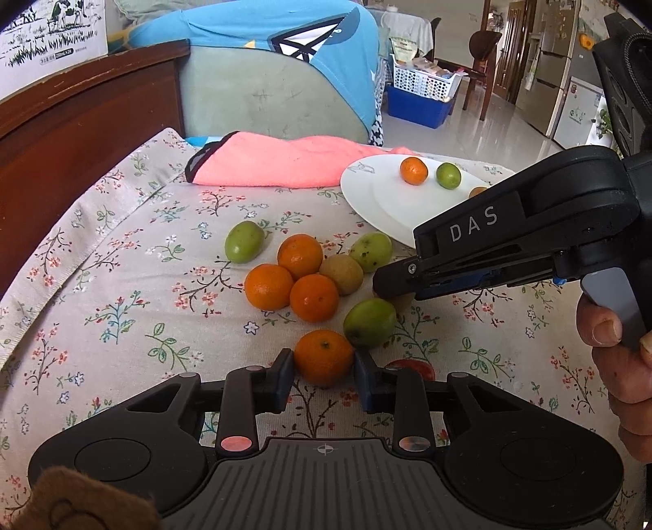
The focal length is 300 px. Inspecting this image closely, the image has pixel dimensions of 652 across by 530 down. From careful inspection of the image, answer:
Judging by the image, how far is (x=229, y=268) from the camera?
22.5cm

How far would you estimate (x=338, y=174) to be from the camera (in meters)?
0.322

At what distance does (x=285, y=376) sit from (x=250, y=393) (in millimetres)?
34

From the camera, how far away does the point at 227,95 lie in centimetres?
40.7

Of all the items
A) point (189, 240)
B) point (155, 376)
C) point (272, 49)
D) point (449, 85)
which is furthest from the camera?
point (449, 85)

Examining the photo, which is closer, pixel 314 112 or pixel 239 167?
pixel 239 167

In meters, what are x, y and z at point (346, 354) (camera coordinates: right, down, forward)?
(0.010, 0.034, 0.143)

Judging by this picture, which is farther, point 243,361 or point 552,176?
point 243,361

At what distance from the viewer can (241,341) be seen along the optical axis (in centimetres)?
18.2

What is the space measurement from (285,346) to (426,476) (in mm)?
140

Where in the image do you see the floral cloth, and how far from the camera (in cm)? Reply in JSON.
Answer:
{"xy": [122, 285], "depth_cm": 20.4}

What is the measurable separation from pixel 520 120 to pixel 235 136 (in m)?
3.475

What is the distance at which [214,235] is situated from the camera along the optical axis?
0.251 metres

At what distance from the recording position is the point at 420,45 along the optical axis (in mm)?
1769

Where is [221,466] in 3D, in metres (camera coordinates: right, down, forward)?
(-0.022, 0.038, 0.052)

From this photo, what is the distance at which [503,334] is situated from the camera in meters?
0.195

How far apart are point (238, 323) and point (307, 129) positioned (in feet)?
1.214

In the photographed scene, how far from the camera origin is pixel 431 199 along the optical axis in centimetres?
31.1
